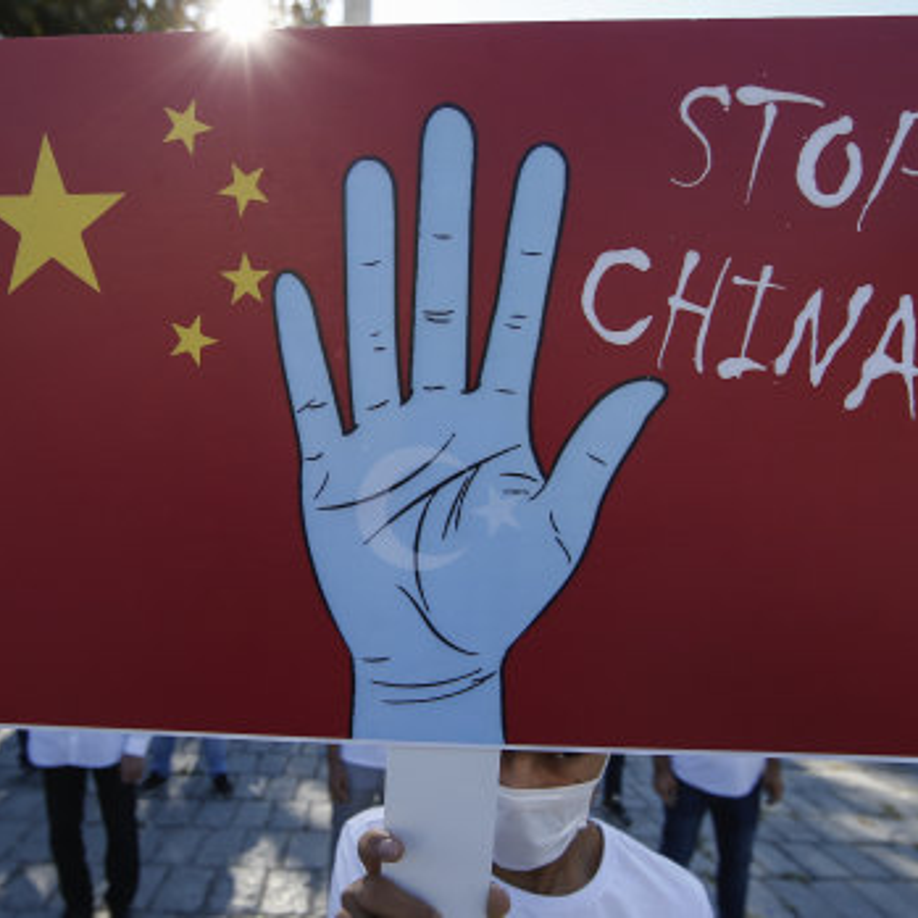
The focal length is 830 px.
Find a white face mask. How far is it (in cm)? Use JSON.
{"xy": [540, 821], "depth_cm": 71.6}
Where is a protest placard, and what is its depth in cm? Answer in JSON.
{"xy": [490, 372], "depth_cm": 54.5}
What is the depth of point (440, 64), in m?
0.526
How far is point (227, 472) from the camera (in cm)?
55.5
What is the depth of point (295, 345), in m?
0.546
